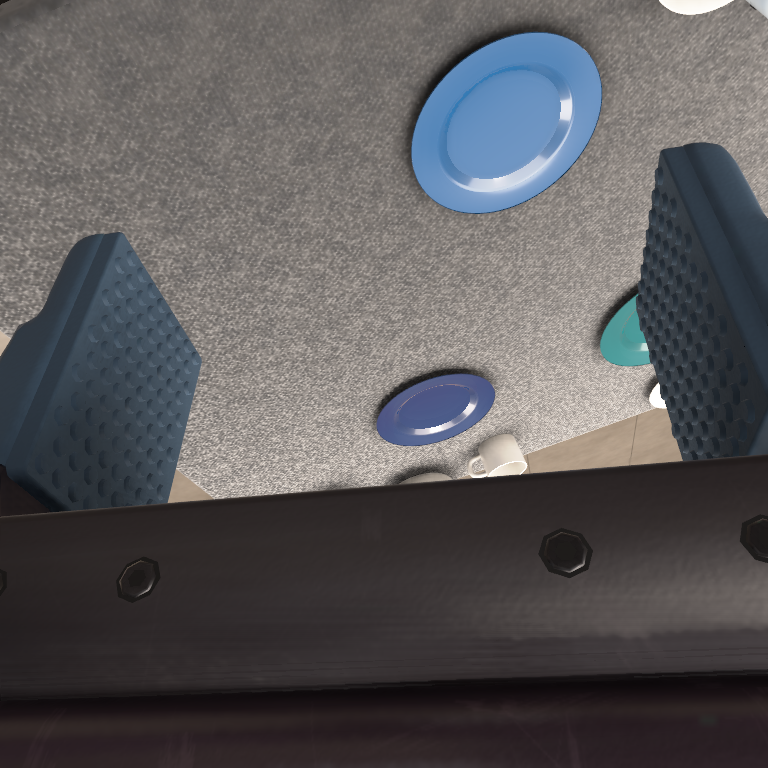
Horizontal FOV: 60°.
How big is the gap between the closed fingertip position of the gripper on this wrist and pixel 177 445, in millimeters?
56

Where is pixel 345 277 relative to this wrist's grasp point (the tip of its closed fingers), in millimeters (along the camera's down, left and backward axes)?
(-130, 57, -815)

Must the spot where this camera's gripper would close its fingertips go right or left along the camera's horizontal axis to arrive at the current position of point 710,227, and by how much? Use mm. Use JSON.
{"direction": "right", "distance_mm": 45}

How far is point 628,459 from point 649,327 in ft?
13.149

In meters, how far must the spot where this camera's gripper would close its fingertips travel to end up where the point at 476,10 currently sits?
0.668

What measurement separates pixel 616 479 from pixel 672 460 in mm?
4383

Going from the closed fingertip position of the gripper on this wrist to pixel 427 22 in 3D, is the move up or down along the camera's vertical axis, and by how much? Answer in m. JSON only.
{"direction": "up", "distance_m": 0.350}

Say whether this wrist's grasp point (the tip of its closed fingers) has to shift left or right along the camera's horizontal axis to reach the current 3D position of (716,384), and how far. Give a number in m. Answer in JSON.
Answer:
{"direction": "right", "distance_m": 0.044}

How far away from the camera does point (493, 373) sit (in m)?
1.252

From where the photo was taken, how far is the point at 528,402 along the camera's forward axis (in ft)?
4.520

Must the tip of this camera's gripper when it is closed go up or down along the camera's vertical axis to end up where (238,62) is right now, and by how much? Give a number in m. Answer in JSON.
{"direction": "up", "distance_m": 0.300}

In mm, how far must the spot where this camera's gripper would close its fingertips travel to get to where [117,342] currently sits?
53

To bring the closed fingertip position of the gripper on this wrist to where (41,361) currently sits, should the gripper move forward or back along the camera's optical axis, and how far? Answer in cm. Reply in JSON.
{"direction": "back", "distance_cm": 2.7}

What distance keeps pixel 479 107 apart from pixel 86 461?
2.499 feet

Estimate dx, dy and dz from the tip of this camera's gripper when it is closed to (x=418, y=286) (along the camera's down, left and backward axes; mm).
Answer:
(-126, -51, -871)

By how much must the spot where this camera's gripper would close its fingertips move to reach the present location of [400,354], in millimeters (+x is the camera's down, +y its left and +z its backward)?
(-28, -26, -998)

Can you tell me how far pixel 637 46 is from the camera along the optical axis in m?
0.764

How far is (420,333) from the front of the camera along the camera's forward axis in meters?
1.095

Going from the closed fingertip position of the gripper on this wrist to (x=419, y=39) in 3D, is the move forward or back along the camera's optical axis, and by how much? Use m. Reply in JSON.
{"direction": "forward", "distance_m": 0.561}

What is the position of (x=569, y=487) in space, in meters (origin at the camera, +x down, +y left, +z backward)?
(0.010, -0.018, -0.066)
